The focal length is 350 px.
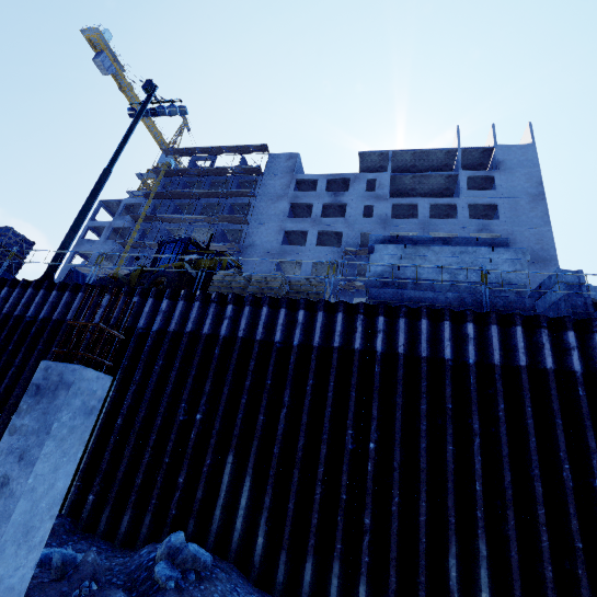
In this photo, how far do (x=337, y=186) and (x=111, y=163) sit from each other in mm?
33764

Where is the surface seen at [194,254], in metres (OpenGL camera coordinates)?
(-4.44, 1.90, -14.92)

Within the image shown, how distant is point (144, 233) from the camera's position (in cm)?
4747

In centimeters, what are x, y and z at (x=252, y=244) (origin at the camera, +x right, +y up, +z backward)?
(-536, 634, -4067)

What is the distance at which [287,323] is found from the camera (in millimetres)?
9102

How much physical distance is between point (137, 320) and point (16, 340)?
379 centimetres

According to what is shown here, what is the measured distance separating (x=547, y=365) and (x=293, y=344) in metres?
5.52

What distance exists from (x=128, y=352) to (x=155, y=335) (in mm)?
793

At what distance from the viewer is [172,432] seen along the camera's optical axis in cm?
837

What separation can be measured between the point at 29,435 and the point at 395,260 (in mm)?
8675

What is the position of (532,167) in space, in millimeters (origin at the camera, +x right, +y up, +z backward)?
(25830, 14541, -37655)

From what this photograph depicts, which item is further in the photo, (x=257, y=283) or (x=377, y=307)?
(x=257, y=283)

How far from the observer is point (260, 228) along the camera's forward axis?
41523mm

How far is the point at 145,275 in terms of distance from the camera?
14.8 m

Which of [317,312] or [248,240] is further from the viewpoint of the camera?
[248,240]

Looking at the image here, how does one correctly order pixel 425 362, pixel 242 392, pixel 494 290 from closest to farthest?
1. pixel 425 362
2. pixel 242 392
3. pixel 494 290

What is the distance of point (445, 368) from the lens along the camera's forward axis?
25.4 ft

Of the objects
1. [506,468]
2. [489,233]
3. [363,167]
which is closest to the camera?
[506,468]

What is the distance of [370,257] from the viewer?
10133 mm

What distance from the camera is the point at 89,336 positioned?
1005 cm

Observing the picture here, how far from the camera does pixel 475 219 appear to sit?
36233 mm

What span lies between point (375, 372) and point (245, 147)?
149 feet

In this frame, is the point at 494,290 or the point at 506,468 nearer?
the point at 506,468
